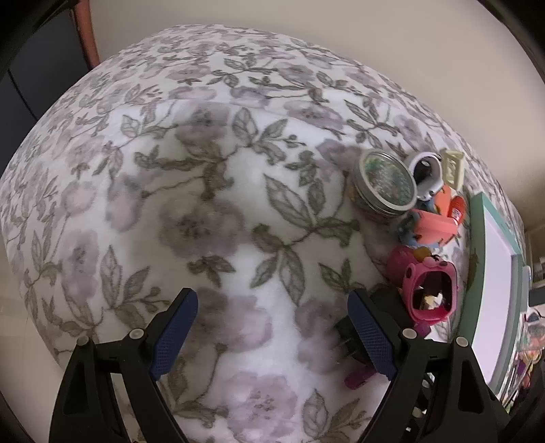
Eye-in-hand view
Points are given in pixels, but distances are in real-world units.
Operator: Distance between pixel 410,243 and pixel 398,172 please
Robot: 7.1 cm
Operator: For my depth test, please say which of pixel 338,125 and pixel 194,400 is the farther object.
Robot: pixel 338,125
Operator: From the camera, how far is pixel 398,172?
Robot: 17.4 cm
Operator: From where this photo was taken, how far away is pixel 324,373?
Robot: 13.7 cm
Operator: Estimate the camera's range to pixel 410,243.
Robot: 16.9 cm
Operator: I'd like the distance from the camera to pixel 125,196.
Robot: 16.2 cm
